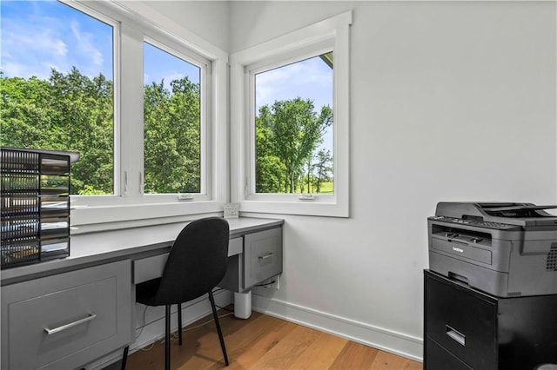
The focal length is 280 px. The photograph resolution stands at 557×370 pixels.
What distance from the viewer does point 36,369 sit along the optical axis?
93 centimetres

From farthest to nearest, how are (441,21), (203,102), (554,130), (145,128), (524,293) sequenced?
(203,102) → (145,128) → (441,21) → (554,130) → (524,293)

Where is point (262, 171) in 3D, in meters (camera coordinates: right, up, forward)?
(-0.14, 0.12, 2.52)

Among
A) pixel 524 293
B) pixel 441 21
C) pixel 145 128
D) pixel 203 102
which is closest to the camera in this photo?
pixel 524 293

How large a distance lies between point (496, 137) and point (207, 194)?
2.05m

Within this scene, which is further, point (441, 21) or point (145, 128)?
point (145, 128)

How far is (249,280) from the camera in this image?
76.7 inches

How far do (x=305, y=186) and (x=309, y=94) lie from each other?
74 centimetres

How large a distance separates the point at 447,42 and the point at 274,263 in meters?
1.83

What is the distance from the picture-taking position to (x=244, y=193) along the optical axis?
99.0 inches

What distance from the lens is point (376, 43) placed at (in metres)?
1.83

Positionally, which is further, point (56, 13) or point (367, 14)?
point (367, 14)

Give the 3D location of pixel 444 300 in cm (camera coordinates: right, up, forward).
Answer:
(73, -51, 124)

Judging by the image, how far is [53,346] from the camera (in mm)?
981

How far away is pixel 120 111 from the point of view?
181 cm

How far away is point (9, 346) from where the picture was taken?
0.88 metres

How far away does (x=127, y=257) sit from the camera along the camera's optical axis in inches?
48.4

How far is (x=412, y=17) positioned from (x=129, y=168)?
2.03 meters

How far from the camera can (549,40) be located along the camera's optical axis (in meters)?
1.35

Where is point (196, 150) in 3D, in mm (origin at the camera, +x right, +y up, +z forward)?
(-700, 292, 2385)

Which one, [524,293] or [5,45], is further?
[5,45]

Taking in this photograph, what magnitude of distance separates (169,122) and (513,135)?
2.17 meters

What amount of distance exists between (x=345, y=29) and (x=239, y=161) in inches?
51.5
